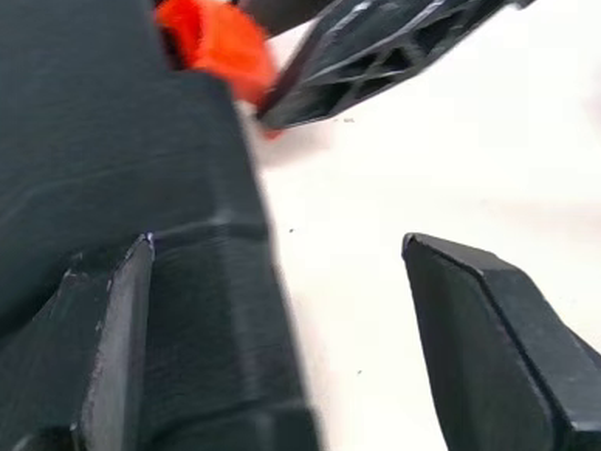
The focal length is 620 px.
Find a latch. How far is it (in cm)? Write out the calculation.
Position in the image: (217, 36)
Opposite edges: (158, 5), (276, 76)
Apparent size = sqrt((276 - 158)^2 + (76 - 5)^2) = 138 px
True size: about 3.1 cm
Distance from the camera = focal length * true size / apparent size = 620 * 3.1 / 138 = 13.9 cm
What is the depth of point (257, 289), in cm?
10.1
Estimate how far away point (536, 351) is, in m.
0.068
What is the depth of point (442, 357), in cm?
9.1
